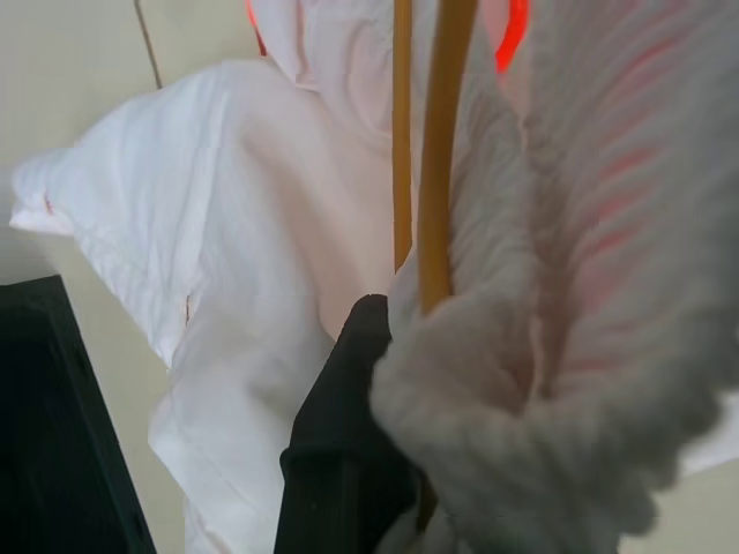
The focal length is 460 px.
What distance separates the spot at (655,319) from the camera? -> Somewhere near 74 mm.
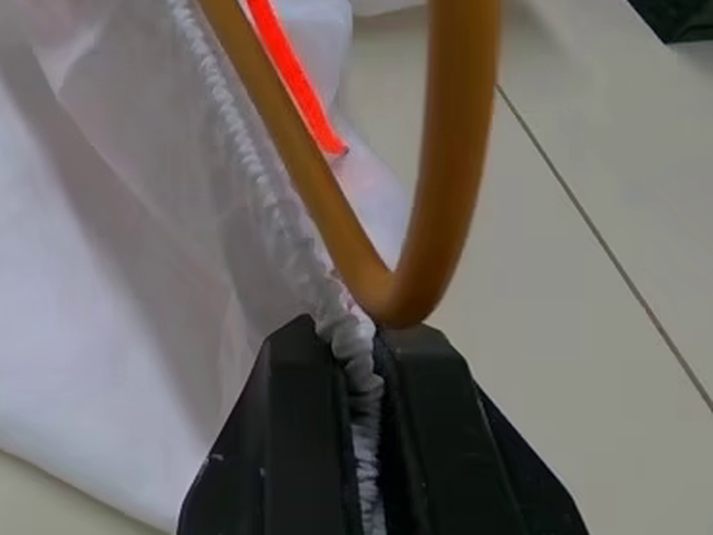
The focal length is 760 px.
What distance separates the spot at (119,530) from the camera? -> Somewhere near 157 mm.
